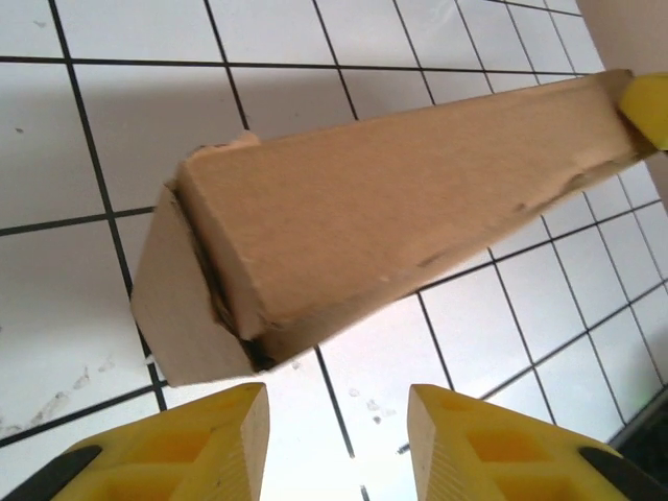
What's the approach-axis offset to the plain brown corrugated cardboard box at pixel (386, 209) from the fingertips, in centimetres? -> approximately 4.1 centimetres
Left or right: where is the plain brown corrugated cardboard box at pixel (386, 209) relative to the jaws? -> right
